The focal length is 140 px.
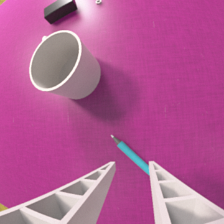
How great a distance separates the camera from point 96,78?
0.738ft

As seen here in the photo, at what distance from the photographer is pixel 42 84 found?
7.39 inches

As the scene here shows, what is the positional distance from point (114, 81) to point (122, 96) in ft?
0.100

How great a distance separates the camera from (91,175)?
0.093 m

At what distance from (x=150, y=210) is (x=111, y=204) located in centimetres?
7.7

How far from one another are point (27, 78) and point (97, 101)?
19.6cm

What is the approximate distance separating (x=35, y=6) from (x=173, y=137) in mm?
542

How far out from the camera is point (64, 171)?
248 millimetres

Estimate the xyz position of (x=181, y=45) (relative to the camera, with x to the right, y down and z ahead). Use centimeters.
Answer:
(12.5, -12.7, 20.7)

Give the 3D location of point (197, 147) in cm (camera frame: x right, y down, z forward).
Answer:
(14.6, 6.3, 19.5)

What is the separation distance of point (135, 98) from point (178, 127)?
0.088 meters

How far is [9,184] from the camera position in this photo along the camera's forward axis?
29.5 centimetres

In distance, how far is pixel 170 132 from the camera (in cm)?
20.8

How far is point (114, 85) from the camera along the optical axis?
0.232m

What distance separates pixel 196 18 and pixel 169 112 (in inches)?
8.65

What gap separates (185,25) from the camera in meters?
0.206

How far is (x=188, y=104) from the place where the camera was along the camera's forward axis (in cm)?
20.2

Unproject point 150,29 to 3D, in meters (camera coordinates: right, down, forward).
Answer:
(0.069, -0.161, 0.221)
